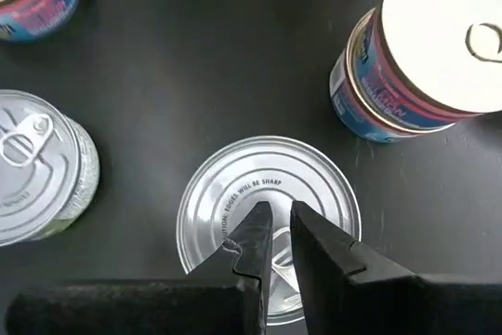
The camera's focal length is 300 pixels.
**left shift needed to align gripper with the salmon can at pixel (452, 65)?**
No.

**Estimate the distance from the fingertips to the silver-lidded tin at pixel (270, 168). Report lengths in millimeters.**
I'd put it at 40 mm.

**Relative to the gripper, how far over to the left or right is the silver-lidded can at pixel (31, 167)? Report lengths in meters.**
Should be 0.14 m to the left.

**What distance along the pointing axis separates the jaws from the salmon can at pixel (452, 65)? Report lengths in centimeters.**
Roughly 6 cm ahead of the tips.

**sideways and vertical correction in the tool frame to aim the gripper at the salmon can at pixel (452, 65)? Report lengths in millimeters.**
You'd move 85 mm to the right and 50 mm up.

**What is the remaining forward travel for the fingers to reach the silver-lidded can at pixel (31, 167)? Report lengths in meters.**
0.06 m in the pointing direction.

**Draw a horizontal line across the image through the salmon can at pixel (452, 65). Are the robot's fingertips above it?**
No.

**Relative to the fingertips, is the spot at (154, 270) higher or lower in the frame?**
The spot at (154, 270) is lower in the frame.

